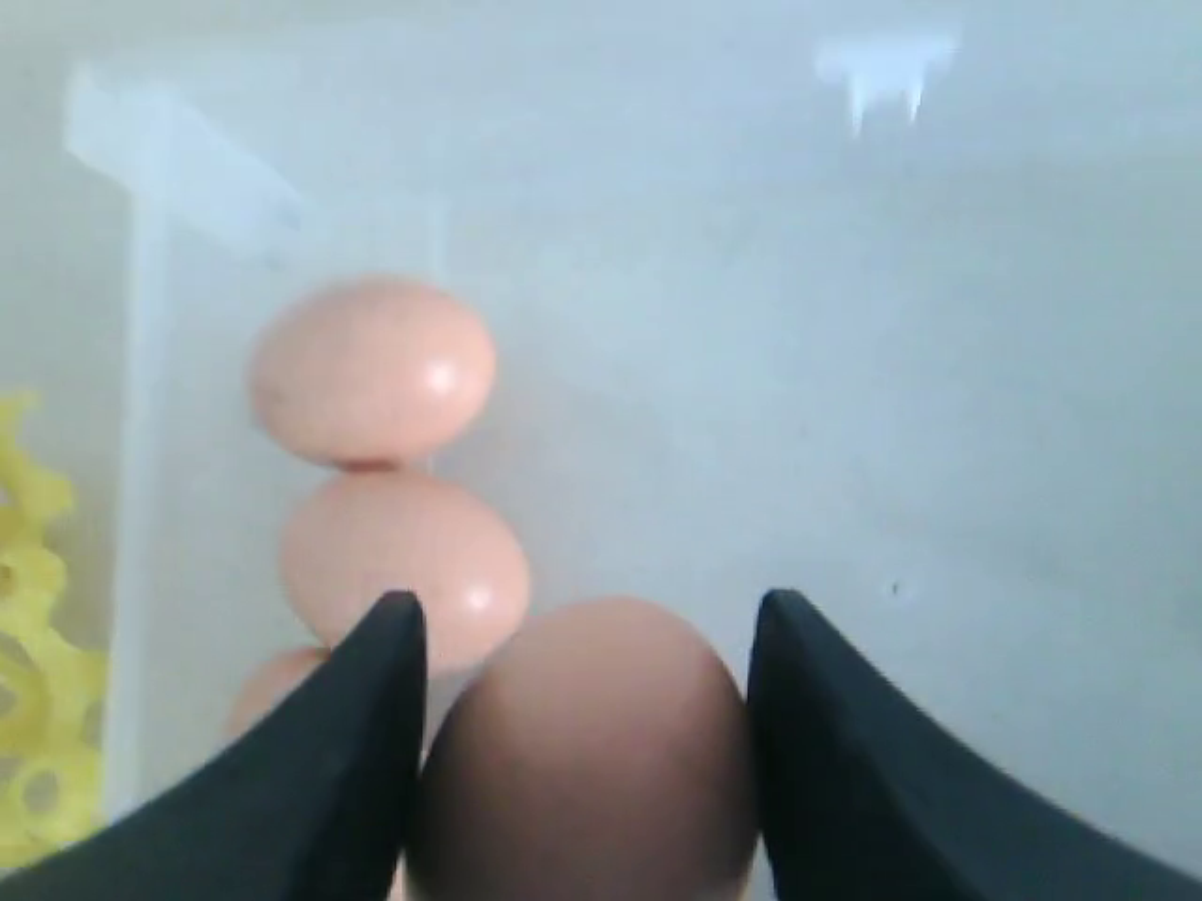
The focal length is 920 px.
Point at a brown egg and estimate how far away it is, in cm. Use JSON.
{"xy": [586, 778], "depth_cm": 9.2}
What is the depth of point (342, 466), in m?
0.22
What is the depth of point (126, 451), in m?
0.28
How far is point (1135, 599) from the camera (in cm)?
20.9
